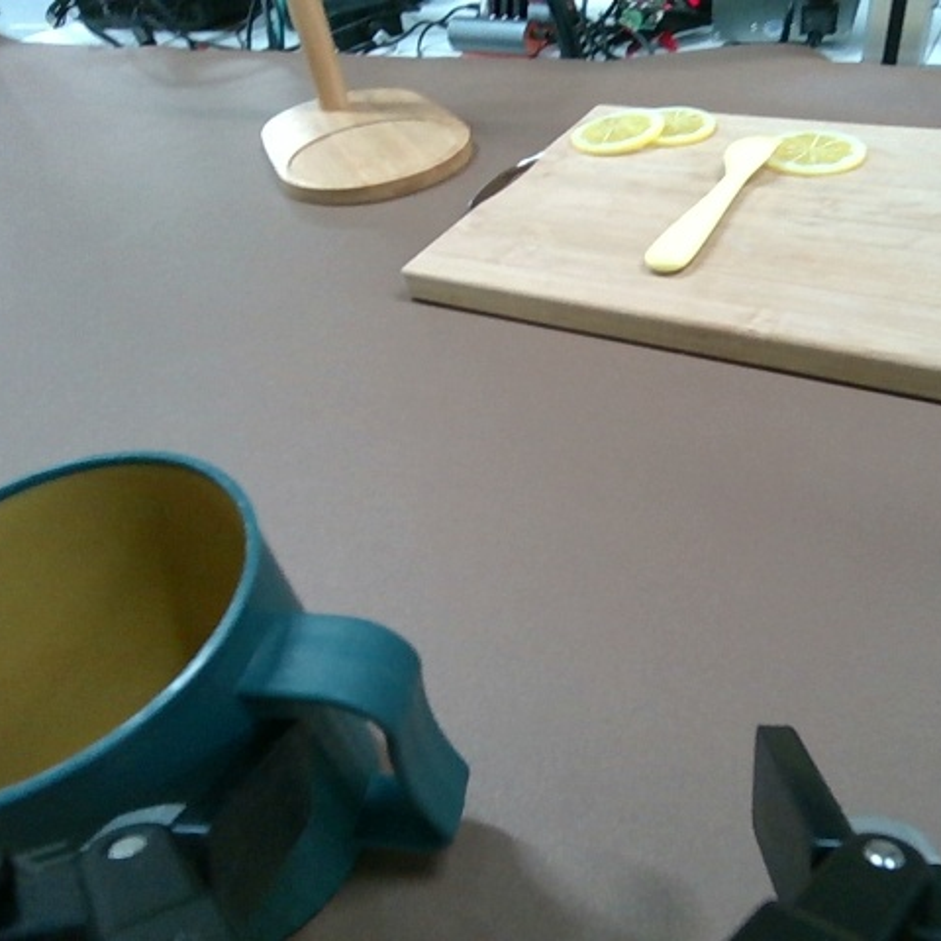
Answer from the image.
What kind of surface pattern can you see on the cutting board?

It has a light, natural wood grain.

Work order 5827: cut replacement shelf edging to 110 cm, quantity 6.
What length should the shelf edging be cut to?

110 cm

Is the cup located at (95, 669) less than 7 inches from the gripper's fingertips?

yep

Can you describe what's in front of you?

A teal mug with a yellow inside sits near my gripper on a brown table, with a wooden stand and a cutting board holding lemon slices and a small yellow utensil further back.

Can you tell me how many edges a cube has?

A cube has 12 edges.

